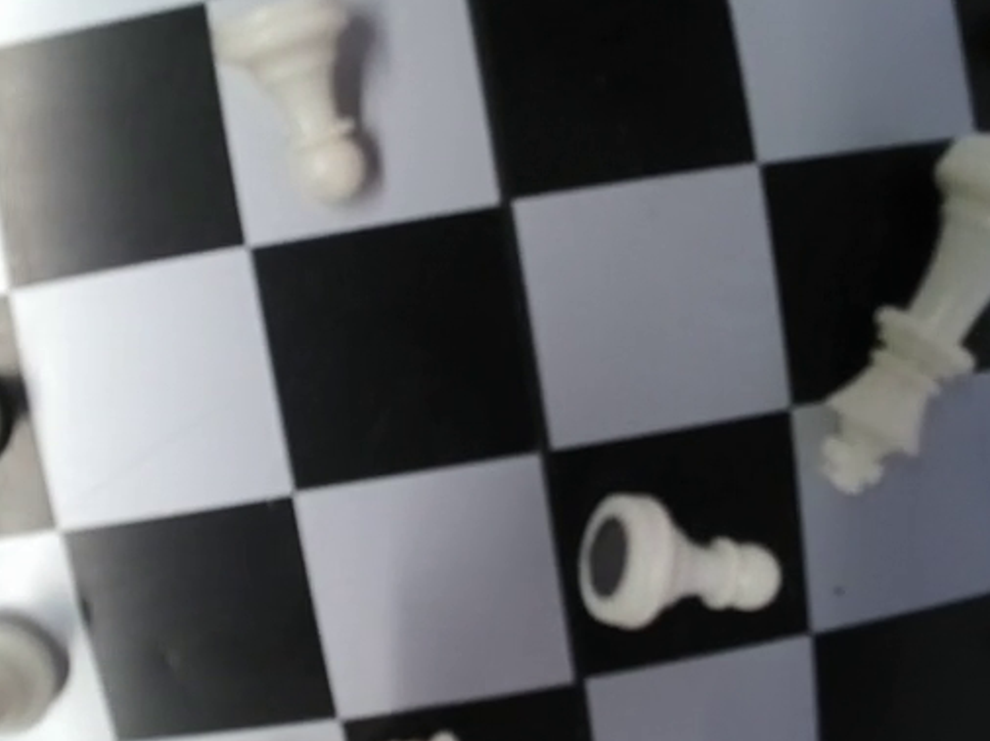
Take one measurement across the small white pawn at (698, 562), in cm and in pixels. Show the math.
Actual span ~ 2.5 cm
Edge pixels: (580, 562), (777, 562)
Span in pixels = 777 - 580 = 197 px
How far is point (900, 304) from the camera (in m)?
0.123
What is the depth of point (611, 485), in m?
0.125
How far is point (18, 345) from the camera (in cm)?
12.3
